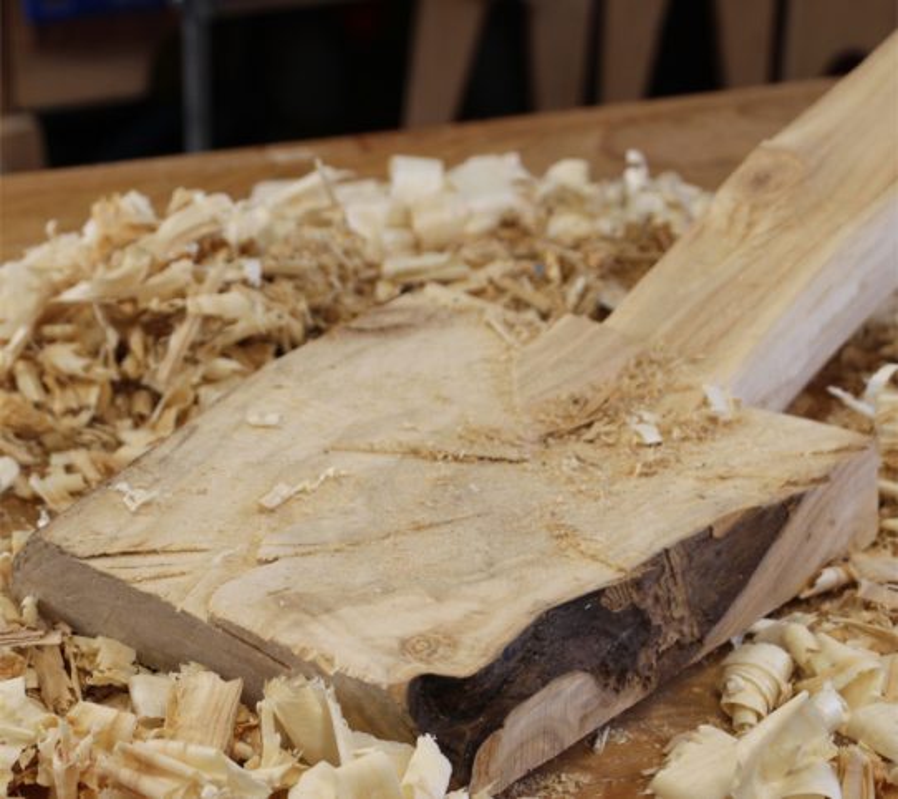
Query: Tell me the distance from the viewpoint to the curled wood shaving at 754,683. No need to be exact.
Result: The depth is 82 cm.
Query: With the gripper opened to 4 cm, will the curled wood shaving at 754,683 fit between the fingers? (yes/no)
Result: Yes
